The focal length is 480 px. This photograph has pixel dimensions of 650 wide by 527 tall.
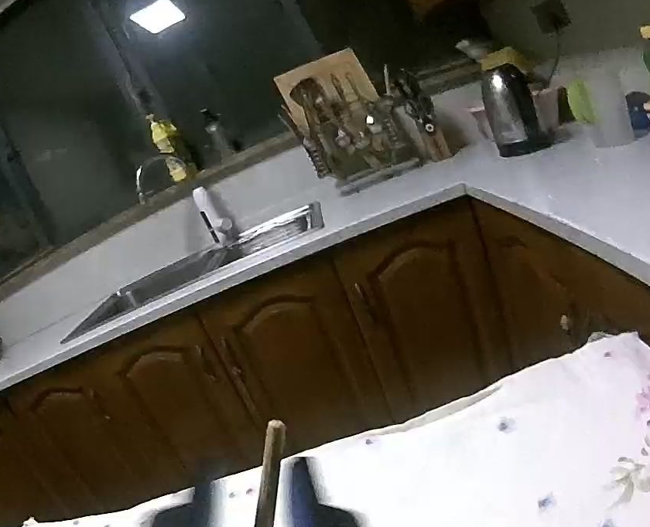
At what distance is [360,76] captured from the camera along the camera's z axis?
1454 millimetres

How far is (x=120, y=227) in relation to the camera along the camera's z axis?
1638mm

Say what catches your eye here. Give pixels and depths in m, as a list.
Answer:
- floral cloth (620, 512): 0.244 m

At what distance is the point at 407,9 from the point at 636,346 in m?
1.645

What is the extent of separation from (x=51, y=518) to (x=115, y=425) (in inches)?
15.78

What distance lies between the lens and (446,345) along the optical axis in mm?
1215

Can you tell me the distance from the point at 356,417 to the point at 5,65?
1.985 meters

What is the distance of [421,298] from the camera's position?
1.177 metres

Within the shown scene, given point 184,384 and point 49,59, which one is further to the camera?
point 49,59

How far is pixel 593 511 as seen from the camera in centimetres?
25.6

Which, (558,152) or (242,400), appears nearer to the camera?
(558,152)

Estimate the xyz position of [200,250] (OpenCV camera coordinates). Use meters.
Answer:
(-0.443, -0.051, 1.668)

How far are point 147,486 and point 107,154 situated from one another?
1.269 m

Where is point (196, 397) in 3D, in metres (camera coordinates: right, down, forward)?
(-0.342, 0.357, 1.206)

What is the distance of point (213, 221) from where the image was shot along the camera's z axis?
151.7 cm

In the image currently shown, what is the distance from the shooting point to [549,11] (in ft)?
3.986

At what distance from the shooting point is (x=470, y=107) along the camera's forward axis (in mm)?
1573

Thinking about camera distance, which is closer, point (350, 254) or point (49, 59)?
point (350, 254)
